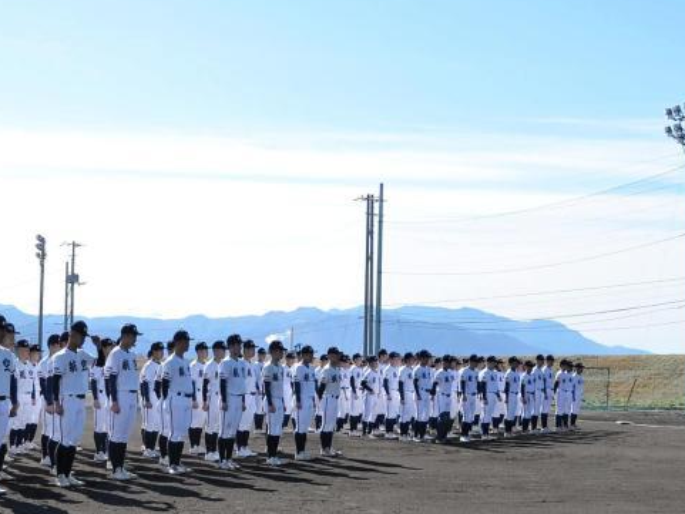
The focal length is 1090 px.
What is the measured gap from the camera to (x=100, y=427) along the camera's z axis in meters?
22.6

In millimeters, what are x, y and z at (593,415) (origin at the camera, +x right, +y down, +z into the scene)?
(10664, 6755, 47061)

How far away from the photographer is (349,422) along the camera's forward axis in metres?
30.9

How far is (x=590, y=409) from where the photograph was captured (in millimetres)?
52598

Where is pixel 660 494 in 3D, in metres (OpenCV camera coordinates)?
(4.77, 3.58, 16.67)

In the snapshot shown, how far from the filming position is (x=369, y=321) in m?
56.5

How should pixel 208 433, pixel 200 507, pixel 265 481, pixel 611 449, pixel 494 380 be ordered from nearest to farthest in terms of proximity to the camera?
pixel 200 507 → pixel 265 481 → pixel 208 433 → pixel 611 449 → pixel 494 380

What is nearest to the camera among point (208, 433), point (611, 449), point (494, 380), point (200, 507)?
point (200, 507)

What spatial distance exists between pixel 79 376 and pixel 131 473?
2896mm

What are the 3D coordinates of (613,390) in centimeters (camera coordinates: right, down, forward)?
(1893, 941, 7745)

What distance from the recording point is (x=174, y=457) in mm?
18001

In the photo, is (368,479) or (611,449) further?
(611,449)

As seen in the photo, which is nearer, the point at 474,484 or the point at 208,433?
the point at 474,484

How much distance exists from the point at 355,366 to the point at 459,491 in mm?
14395

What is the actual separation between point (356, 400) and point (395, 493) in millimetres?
14882

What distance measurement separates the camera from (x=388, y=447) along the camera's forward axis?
2548 cm

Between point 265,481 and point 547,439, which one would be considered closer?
point 265,481

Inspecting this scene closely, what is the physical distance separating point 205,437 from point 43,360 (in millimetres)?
3580

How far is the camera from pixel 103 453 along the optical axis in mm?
20837

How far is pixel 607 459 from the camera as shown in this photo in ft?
76.0

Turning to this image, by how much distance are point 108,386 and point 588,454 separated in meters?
12.2

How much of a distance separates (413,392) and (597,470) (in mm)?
9181

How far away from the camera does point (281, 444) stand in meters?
25.4
